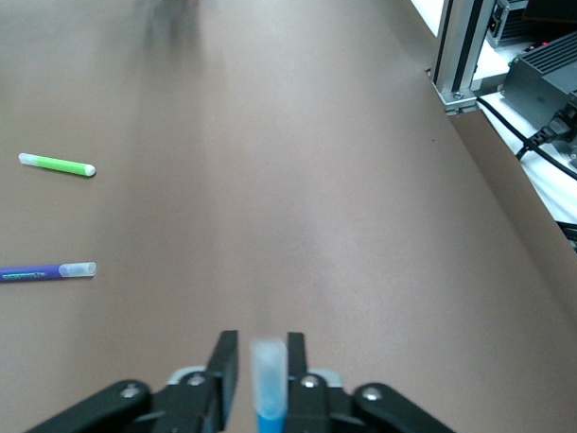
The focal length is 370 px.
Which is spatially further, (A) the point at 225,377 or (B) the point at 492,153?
(B) the point at 492,153

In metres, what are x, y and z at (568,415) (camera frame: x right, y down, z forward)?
(0.210, 0.149, 0.270)

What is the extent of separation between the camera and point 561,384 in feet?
0.92

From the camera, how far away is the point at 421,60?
52.3 centimetres

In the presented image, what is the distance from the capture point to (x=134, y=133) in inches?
20.67

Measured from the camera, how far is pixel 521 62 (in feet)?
1.42

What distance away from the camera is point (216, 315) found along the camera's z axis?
0.35 metres

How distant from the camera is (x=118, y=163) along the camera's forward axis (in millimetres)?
495

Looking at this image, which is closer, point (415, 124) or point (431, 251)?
point (431, 251)

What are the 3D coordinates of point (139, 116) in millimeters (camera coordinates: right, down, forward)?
(-222, -149, 546)

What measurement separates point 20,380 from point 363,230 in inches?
14.42

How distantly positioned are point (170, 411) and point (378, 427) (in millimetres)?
58

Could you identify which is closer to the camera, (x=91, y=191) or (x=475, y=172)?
(x=475, y=172)

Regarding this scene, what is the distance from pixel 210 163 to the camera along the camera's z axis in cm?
46.8

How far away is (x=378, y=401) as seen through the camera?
105mm

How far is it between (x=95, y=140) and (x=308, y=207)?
343 millimetres

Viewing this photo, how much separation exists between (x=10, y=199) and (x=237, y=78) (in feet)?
1.17

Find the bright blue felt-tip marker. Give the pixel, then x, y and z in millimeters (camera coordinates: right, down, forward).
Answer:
[269, 390], at (-8, 76, 158)
